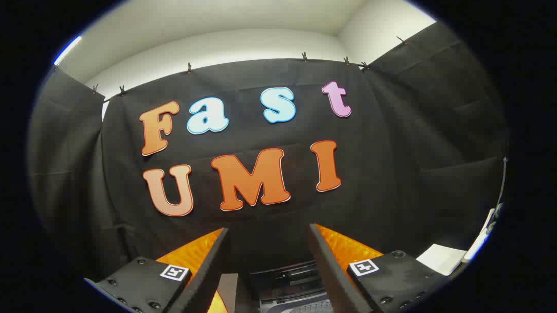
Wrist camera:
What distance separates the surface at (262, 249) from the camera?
Depth: 77.1 centimetres.

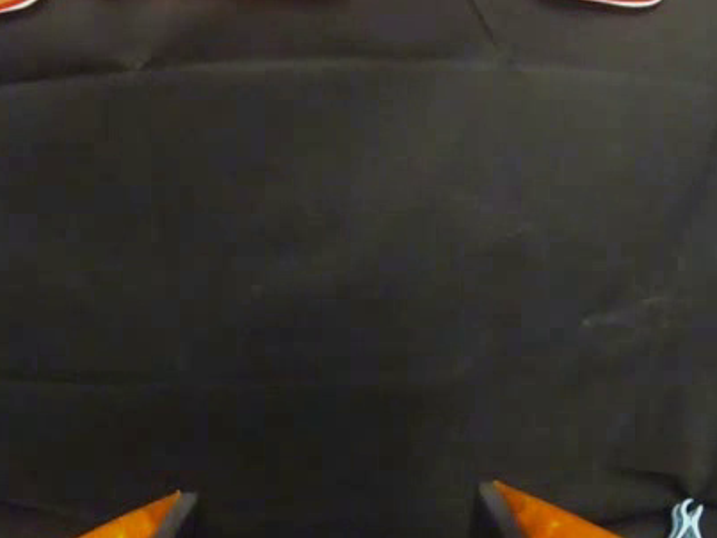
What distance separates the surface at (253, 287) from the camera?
Depth: 55.7 centimetres.

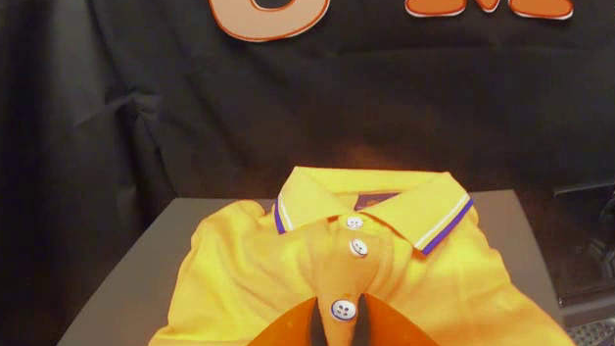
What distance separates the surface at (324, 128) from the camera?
Depth: 70.5 centimetres.

